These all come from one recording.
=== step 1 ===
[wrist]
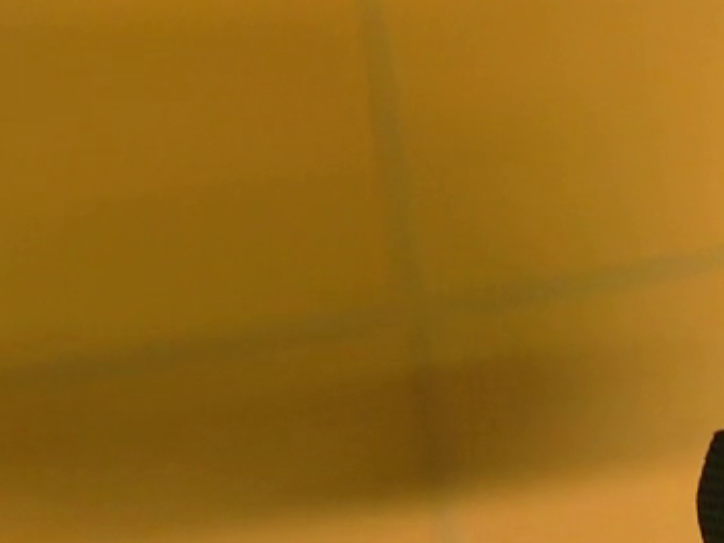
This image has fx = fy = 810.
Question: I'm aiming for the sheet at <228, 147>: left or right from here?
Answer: left

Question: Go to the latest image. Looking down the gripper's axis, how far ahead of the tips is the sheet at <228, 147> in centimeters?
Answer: 3.7

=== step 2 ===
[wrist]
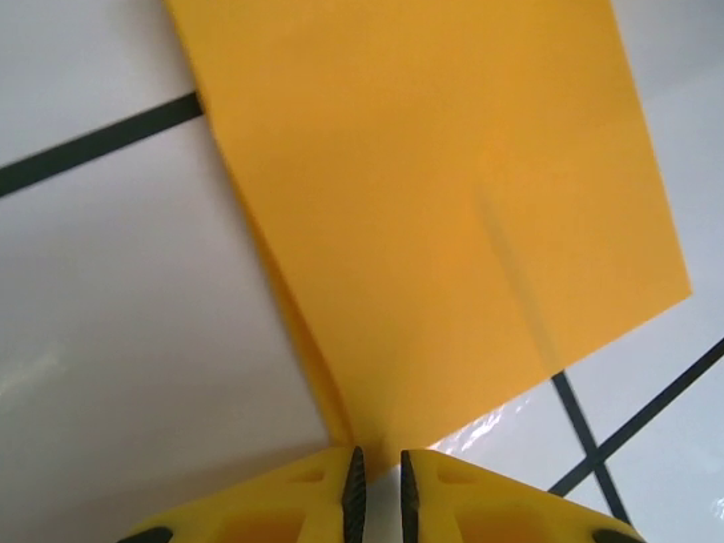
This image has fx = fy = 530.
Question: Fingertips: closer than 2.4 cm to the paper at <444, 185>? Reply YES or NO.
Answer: NO

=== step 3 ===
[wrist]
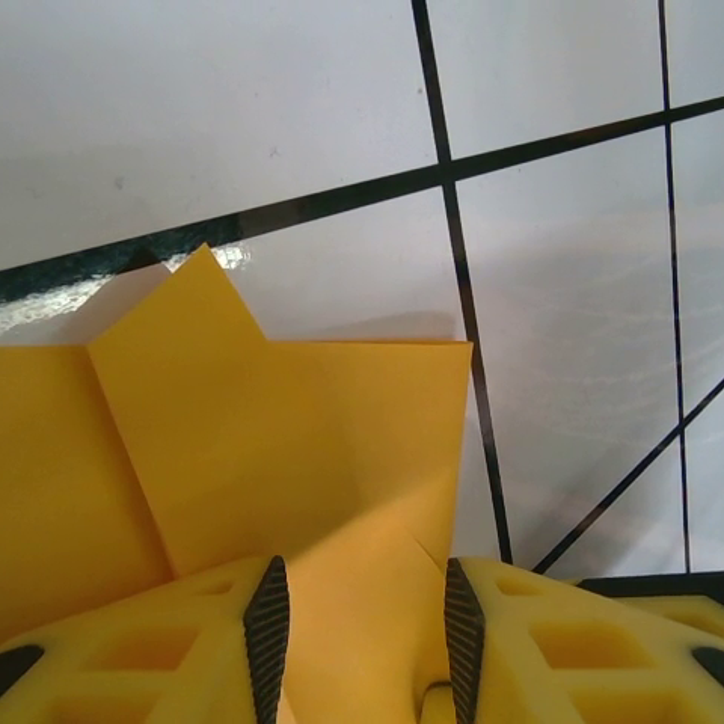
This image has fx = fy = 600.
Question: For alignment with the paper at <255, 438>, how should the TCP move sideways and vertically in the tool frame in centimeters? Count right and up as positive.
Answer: (-1.7, +2.2)

